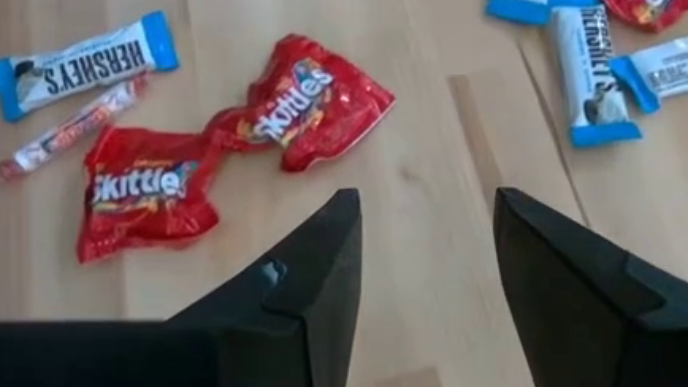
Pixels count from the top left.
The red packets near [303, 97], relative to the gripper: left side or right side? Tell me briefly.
left
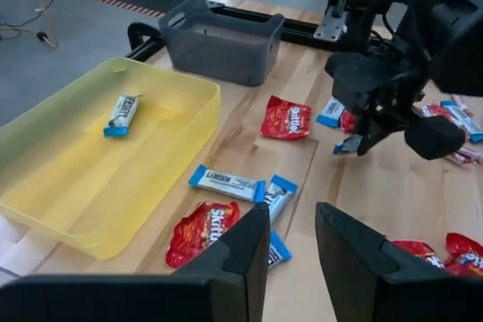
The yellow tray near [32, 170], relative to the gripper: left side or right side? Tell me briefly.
left
